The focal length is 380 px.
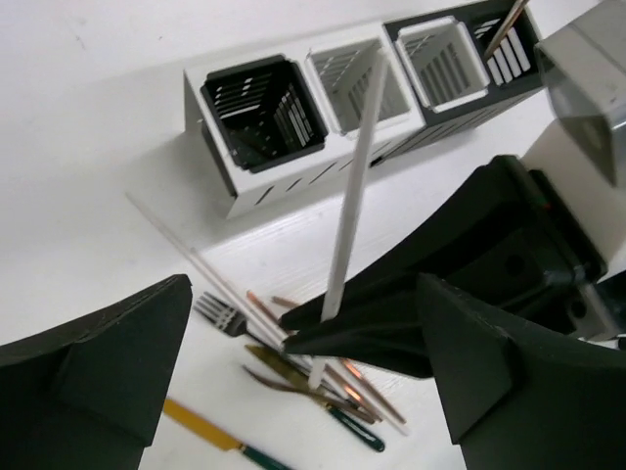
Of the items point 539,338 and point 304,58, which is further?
point 304,58

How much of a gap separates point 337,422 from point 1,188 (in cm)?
41.3

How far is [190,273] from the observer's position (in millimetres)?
397

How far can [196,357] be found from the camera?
1.275ft

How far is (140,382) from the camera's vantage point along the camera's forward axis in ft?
0.350

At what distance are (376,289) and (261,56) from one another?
0.761 feet

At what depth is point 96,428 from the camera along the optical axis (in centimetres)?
8.6

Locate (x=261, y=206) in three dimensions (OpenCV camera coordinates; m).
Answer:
(-0.058, -0.037, 0.413)

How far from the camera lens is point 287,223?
1.428 ft

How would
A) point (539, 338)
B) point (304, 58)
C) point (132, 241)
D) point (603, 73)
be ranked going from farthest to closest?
point (132, 241) > point (304, 58) > point (603, 73) > point (539, 338)

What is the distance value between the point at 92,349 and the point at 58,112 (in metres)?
0.391

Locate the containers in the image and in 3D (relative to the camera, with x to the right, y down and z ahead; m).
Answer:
(256, 109), at (-0.060, -0.134, 0.391)

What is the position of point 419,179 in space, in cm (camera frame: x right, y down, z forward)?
(13.4, -7.9, 49.6)

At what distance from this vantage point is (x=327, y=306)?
17.7 centimetres

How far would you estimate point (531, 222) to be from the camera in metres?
0.141

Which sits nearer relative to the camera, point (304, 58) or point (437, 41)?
point (304, 58)

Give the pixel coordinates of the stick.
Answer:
[355,185]

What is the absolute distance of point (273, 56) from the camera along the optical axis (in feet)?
1.027

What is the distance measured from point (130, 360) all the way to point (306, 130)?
279 mm
